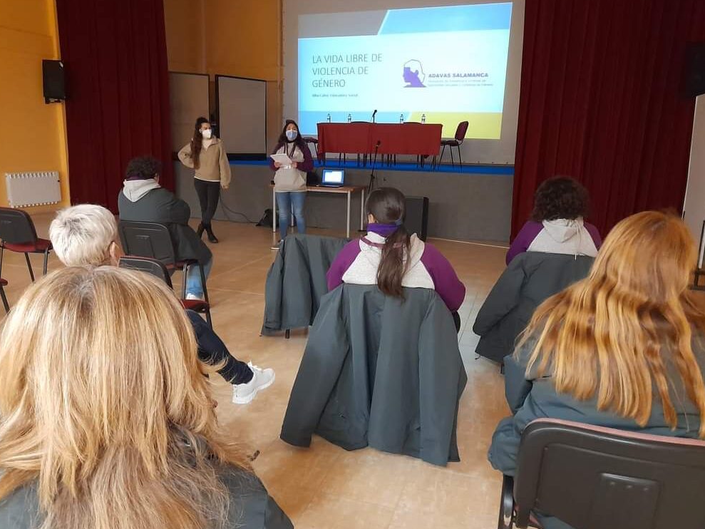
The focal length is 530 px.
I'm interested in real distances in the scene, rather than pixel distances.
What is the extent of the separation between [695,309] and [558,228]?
1.52 metres

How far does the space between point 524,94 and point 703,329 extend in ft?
19.8

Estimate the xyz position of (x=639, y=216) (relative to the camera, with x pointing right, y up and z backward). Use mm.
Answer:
(683, 114, -1288)

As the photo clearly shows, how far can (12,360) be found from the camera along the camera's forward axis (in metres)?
0.69

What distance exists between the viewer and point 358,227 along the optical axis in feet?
24.3

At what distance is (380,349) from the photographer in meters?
2.01

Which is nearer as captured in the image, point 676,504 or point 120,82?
point 676,504

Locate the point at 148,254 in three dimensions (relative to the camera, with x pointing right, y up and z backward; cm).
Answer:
(-135, 6, -351)

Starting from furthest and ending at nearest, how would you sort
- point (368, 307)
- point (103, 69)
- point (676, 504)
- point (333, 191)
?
point (103, 69) → point (333, 191) → point (368, 307) → point (676, 504)

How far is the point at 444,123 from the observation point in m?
8.62

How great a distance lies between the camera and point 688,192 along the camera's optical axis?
5.84 meters

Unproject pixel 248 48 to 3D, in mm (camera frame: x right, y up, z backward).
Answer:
(-1973, 4081, -10087)

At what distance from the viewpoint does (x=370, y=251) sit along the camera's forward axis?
2.00 m

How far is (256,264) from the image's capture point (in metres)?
5.33

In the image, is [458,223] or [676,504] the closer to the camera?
[676,504]

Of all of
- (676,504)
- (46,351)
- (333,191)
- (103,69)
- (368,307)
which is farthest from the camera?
(103,69)

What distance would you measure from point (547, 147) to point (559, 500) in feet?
20.2

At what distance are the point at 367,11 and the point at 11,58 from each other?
535cm

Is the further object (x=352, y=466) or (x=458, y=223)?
(x=458, y=223)

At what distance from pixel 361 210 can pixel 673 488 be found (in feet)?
21.1

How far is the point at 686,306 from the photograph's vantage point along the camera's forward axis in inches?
47.7

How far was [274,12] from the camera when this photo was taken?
9.76 metres

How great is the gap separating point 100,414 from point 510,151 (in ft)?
28.5
